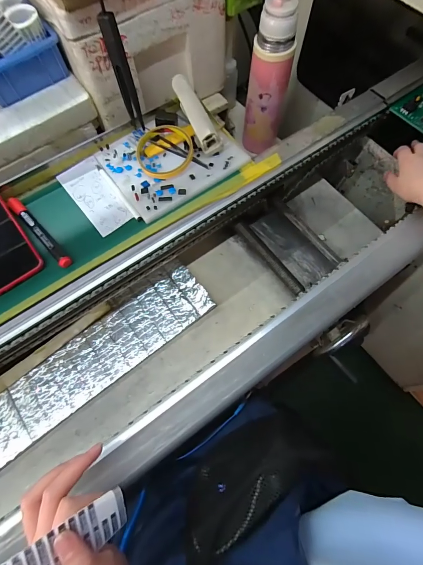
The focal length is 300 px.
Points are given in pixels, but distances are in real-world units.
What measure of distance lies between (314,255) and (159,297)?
0.907 feet

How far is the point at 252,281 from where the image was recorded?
0.512m

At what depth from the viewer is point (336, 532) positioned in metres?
0.247

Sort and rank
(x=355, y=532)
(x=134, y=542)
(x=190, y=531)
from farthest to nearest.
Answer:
(x=134, y=542)
(x=190, y=531)
(x=355, y=532)

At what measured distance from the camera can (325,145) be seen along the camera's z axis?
48.5 centimetres

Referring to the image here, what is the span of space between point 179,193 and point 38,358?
1.049 feet

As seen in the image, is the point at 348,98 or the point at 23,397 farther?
the point at 348,98

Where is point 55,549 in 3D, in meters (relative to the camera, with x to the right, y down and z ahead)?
(-0.106, 0.182, 0.205)

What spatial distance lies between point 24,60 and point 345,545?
0.664m

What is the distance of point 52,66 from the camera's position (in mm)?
453

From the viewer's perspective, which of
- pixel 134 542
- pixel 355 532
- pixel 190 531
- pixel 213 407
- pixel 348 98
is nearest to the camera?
pixel 355 532

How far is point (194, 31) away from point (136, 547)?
0.756m

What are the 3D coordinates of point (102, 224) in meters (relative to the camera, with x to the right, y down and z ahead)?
(-0.153, -0.082, 0.424)

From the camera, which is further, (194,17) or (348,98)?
(348,98)

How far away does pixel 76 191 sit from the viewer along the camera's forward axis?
0.448 meters

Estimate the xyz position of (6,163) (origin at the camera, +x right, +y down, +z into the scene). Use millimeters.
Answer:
(-316, -183, 464)

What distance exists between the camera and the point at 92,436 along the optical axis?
0.430 metres

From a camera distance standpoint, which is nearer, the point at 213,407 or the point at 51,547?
the point at 51,547

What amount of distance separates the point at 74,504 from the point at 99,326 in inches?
10.88

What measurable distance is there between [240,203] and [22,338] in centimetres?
34.7

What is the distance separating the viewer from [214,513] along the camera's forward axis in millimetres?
365

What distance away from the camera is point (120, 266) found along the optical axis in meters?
0.406

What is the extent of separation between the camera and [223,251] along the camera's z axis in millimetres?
534
